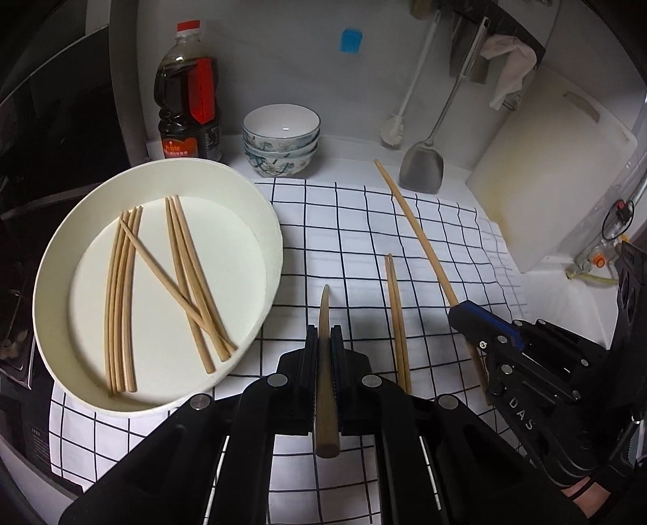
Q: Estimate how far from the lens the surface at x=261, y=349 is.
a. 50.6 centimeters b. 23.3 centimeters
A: b
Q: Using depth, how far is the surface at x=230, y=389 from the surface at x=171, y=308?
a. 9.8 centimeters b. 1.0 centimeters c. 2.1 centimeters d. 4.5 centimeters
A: a
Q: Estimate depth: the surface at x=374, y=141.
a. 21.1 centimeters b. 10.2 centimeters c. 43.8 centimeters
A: c
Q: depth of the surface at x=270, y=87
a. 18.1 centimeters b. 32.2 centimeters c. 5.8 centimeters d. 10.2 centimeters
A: b
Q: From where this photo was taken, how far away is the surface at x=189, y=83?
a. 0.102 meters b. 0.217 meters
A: b
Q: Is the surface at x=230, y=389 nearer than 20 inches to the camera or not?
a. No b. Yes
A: b
